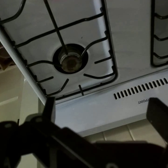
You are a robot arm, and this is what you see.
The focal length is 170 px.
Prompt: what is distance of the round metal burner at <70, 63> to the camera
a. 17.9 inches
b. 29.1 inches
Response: a

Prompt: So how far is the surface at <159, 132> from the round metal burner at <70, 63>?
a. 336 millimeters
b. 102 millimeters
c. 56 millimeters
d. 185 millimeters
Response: a

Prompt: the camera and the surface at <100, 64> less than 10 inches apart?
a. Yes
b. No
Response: b

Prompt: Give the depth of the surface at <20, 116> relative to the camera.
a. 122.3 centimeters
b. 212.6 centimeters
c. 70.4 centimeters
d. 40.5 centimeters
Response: c

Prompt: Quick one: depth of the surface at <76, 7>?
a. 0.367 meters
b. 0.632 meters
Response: a

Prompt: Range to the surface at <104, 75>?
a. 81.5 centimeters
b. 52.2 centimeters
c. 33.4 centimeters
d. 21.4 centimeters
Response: b

